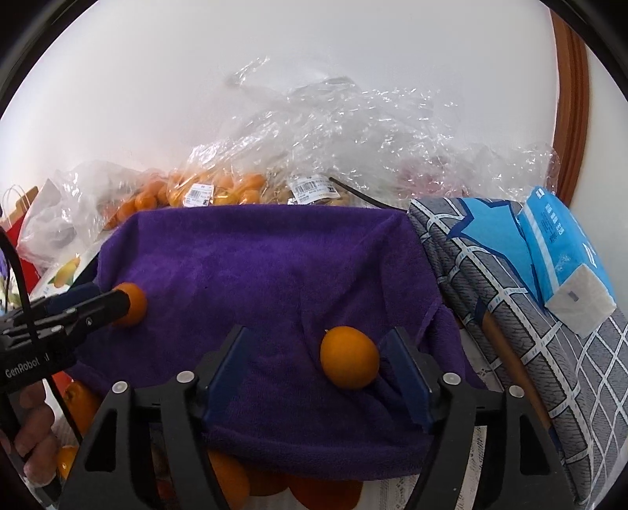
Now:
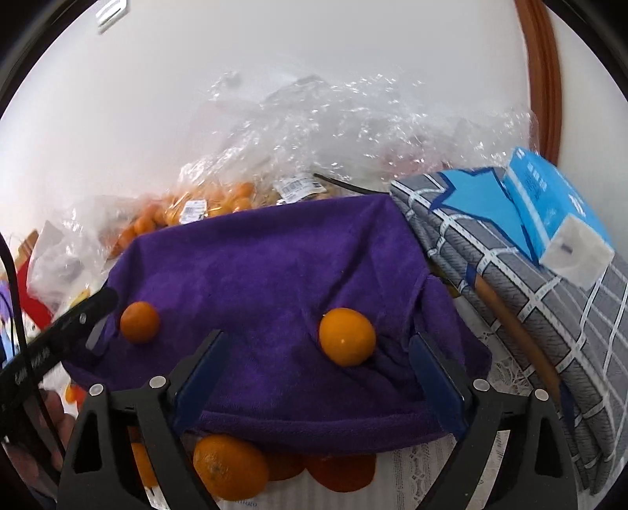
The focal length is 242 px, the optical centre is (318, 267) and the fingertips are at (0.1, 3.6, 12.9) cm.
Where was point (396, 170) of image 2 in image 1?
[414, 188]
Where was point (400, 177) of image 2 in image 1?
[418, 196]
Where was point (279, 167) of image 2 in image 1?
[295, 165]
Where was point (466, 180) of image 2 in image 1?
[484, 211]
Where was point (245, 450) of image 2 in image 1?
[227, 463]
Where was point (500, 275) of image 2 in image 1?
[511, 316]
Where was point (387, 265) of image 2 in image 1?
[397, 286]
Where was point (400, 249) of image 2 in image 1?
[412, 272]
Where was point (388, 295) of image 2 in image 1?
[395, 318]
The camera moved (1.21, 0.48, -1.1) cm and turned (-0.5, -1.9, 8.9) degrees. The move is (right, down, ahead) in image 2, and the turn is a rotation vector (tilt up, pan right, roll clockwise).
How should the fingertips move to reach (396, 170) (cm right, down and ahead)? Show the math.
Same point in image 1: (414, 188)
Lens distortion: small
With the camera's turn undone = (414, 188) rotated by (0.5, 1.9, -8.9) degrees = (410, 170)
Parallax in x = 410 - 396 = 14 px
Pixels from centre = 410 - 318 = 92 px
Depth = (focal length · move right - pixels from centre · move ahead) / parallax = (242 · 1.21 - 92 · (-1.1)) / 14 = (292.82 - (-101.2)) / 14 = 394.02 / 14 = 28.1 cm
Right of the camera ≈ 10.0 cm
Down from the camera ≈ -12.4 cm
From the fingertips = (right, down, depth) - fingertips = (10.0, -12.4, 28.1) - (0.1, 3.6, 12.9) = (9.9, -16.0, 15.2) cm
Would the fingertips close on that exact spot? no
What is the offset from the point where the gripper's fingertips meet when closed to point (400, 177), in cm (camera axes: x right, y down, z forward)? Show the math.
Same point in image 1: (418, 196)
Lens distortion: small
With the camera's turn undone = (418, 196) rotated by (0.5, 1.9, -8.9) degrees = (415, 177)
Parallax in x = 415 - 400 = 15 px
Pixels from centre = 415 - 318 = 97 px
Depth = (focal length · move right - pixels from centre · move ahead) / parallax = (242 · 1.21 - 97 · (-1.1)) / 15 = (292.82 - (-106.7)) / 15 = 399.52 / 15 = 26.6 cm
Right of the camera ≈ 9.9 cm
Down from the camera ≈ -10.9 cm
From the fingertips = (right, down, depth) - fingertips = (9.9, -10.9, 26.6) - (0.1, 3.6, 12.9) = (9.8, -14.5, 13.7) cm
Would the fingertips close on that exact spot? no
